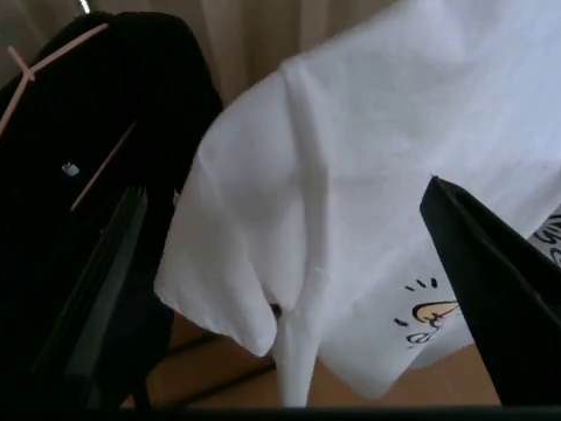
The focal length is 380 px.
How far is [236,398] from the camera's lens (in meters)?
1.17

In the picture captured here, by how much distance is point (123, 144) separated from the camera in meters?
0.41

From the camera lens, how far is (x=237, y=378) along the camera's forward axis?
47.43 inches

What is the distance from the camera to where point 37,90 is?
0.977 feet

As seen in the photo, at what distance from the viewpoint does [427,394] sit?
3.714 feet

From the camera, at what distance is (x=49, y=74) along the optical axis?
305 mm

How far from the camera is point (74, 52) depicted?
0.32 m
